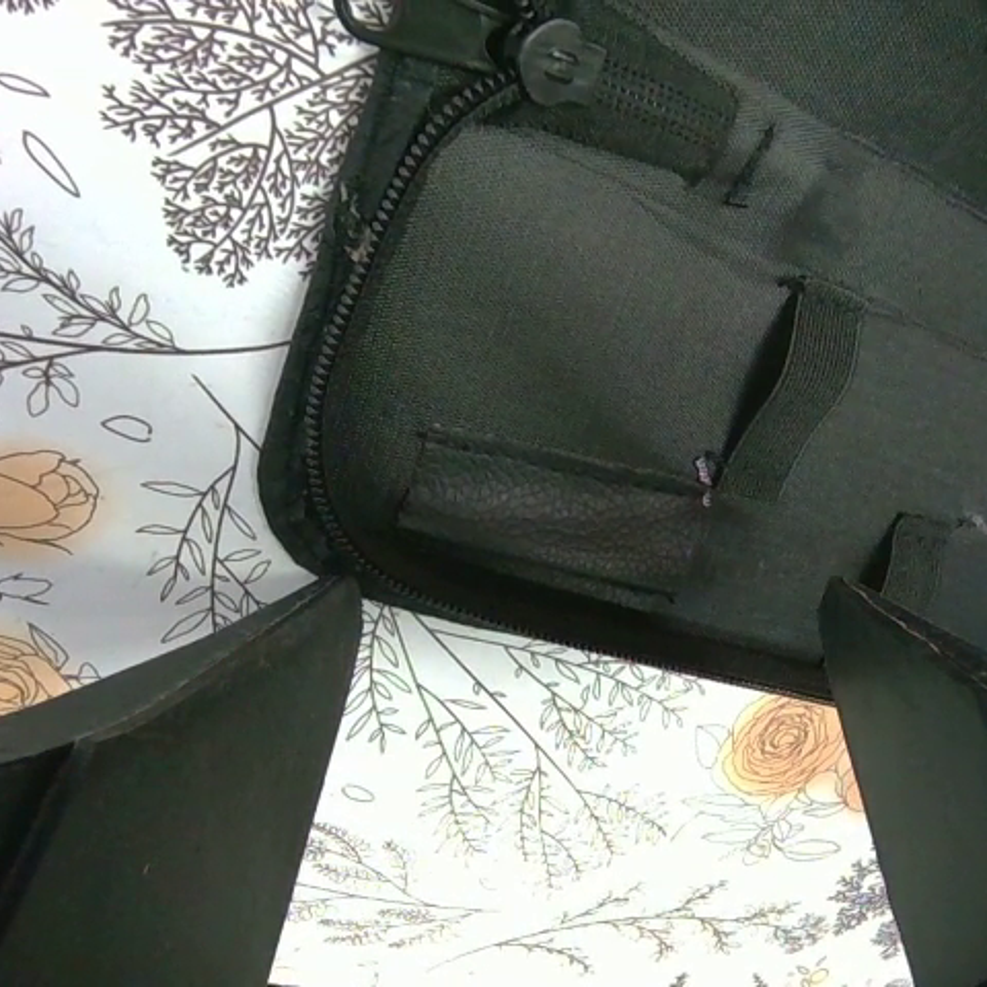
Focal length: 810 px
Pushing the black pouch in a straight line until it touches the black clip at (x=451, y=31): which way does the black pouch travel in the camera's view, right or left?
Answer:
left
Suppose a pointer is wrongly resting on the black clip instead of the black pouch. To fix it, should it slide right or left in the picture?
Answer:
right
